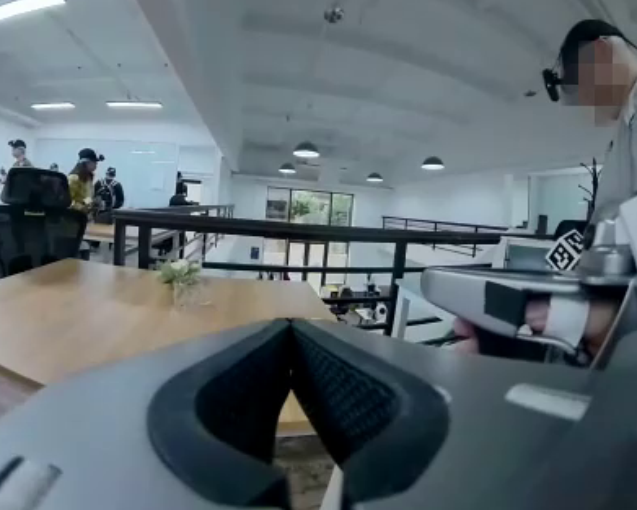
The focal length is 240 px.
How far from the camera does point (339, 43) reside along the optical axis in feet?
9.80

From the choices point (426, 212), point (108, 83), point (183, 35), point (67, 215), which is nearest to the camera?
point (67, 215)

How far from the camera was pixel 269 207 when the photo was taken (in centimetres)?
680.6

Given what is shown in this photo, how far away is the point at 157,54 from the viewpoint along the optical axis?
117.85 inches

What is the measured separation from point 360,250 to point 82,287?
7.57m

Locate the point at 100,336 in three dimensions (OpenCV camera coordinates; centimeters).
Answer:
(-52.3, 22.8, 47.6)

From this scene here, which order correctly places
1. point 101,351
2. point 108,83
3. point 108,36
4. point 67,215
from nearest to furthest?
point 101,351 → point 67,215 → point 108,36 → point 108,83

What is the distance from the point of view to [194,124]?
16.278ft

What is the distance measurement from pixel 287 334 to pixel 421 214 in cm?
762.7

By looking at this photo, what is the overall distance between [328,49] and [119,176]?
5.26 meters

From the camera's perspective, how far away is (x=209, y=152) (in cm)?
536.8

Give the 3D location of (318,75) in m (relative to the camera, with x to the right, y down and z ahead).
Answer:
(0.061, -3.486, 4.002)

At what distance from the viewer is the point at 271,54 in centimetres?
331.3

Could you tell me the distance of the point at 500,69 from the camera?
3.03 meters

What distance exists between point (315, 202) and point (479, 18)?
5711 mm

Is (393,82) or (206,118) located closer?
(206,118)

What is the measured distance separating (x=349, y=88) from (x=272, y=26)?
89.38 inches

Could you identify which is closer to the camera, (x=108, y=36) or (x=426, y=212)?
(x=108, y=36)

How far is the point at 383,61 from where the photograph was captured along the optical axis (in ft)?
10.97

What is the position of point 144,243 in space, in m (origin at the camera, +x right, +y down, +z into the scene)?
(-0.877, -0.026, 1.076)

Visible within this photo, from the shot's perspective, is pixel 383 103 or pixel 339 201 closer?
pixel 383 103

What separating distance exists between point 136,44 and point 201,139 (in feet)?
8.77

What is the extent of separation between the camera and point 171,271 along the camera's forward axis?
36.00 inches
